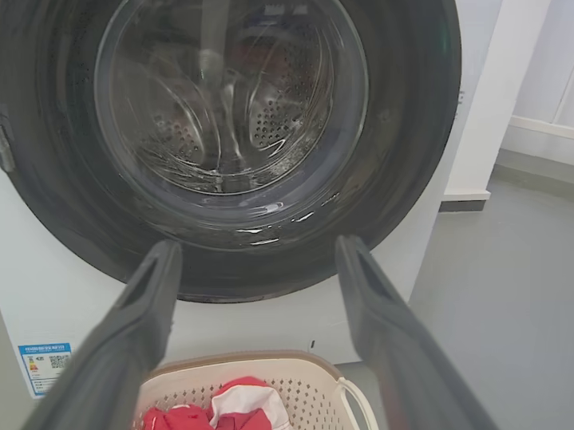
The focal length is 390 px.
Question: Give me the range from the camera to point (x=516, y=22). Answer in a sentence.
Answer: That's 1.136 m.

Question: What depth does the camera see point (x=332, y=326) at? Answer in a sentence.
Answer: Point (x=332, y=326) sits about 0.653 m away.

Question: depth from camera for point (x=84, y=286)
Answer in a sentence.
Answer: The camera is 0.504 m from point (x=84, y=286).

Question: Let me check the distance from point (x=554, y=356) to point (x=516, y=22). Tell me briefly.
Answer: Just about 0.919 m.

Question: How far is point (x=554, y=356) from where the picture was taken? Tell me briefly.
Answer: Depth: 0.814 m.

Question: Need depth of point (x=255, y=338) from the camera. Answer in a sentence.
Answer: The camera is 0.622 m from point (x=255, y=338).

